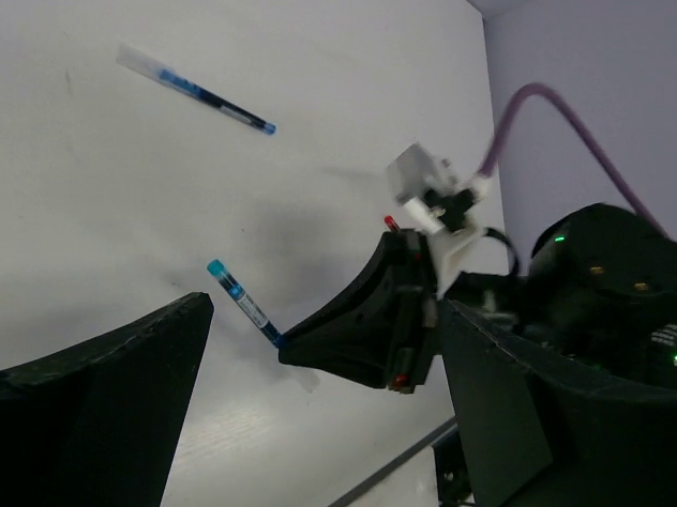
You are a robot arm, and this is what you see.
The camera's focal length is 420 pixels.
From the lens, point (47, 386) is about 2.7 in away.
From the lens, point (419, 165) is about 8.9 in away.
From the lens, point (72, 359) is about 3.4 in away.
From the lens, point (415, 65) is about 24.1 in away.
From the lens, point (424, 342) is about 10.4 in away.
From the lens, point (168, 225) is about 12.5 in away.
